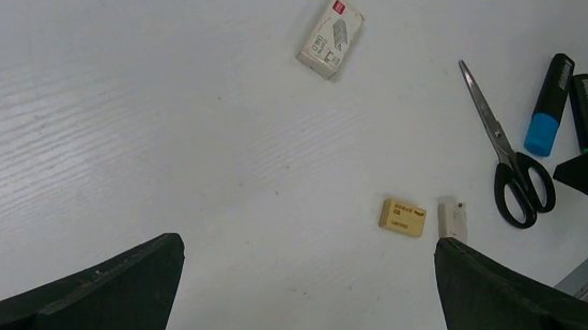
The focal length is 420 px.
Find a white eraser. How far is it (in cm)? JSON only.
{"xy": [329, 41], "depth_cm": 29.8}
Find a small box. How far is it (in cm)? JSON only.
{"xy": [401, 217], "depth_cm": 31.3}
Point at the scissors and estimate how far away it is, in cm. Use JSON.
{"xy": [514, 166], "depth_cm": 36.5}
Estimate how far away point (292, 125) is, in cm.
29.8
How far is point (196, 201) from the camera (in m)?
0.270
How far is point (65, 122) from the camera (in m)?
0.245
